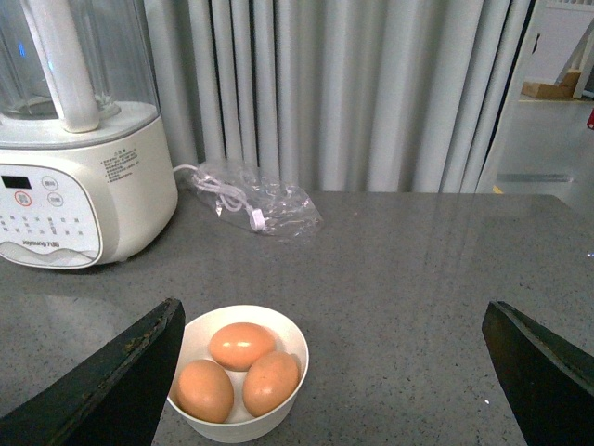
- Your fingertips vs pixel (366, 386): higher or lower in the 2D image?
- Higher
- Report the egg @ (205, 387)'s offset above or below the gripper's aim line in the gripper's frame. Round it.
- Down by 18 centimetres
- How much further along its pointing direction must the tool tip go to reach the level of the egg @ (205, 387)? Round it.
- 11 centimetres
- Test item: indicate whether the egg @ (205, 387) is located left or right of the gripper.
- Left
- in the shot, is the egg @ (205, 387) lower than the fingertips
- Yes
